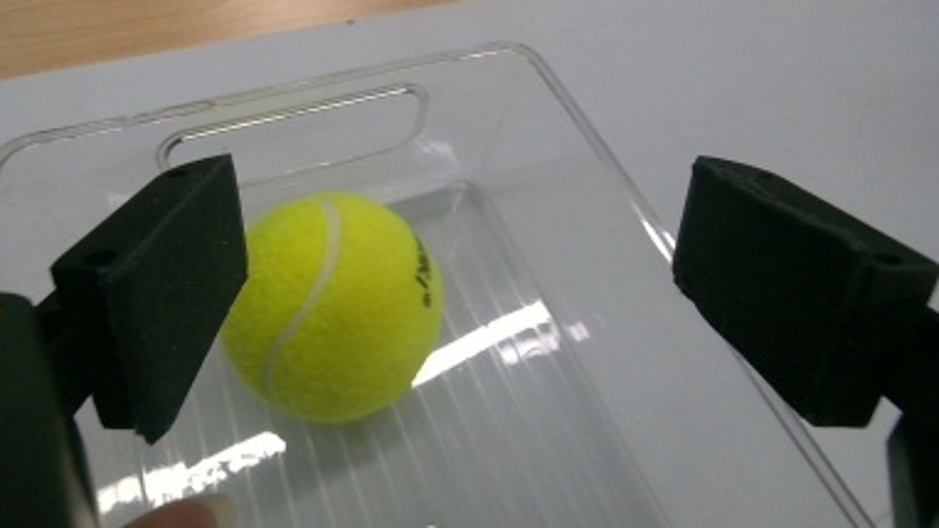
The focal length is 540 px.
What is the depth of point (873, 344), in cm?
6.7
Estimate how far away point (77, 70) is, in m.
0.249
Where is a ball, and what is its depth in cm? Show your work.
Position in the image: (331, 304)
Edge pixels: (308, 417), (364, 197)
Apparent size = sqrt((364 - 308)^2 + (417 - 197)^2) = 227 px
Real size ≈ 6.3 cm
Depth = focal length * real size / apparent size = 540 * 6.3 / 227 = 15.0 cm
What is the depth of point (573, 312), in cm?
21.1
